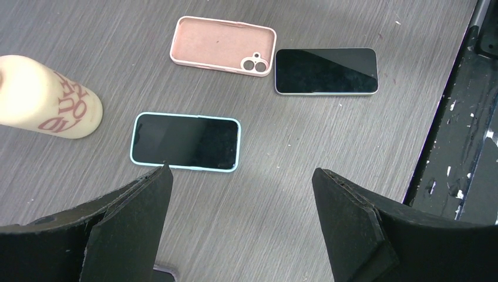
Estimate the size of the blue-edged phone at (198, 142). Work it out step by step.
Real size ≈ 15.2 cm
Endpoints: (132, 138), (240, 145)
Size in the image = √((240 - 132)² + (145 - 138)²) = 108 px
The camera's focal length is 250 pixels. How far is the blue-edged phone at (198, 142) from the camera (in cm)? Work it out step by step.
Depth = focal length · real size / size in the image = 250 · 15.2 / 108 = 35.2 cm
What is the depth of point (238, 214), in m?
0.348
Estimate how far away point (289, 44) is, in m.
0.382
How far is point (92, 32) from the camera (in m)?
0.394
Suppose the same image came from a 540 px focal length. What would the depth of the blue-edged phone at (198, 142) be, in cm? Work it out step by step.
Depth = focal length · real size / size in the image = 540 · 15.2 / 108 = 76.0 cm
